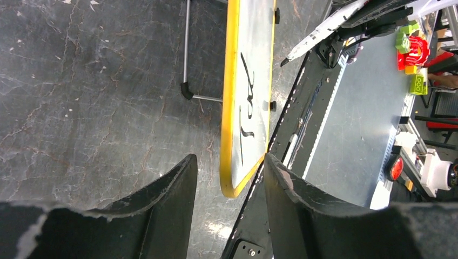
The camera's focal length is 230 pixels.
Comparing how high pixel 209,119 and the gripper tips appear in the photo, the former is higher.
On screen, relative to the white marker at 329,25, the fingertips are lower.
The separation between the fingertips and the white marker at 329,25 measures 113 millimetres.
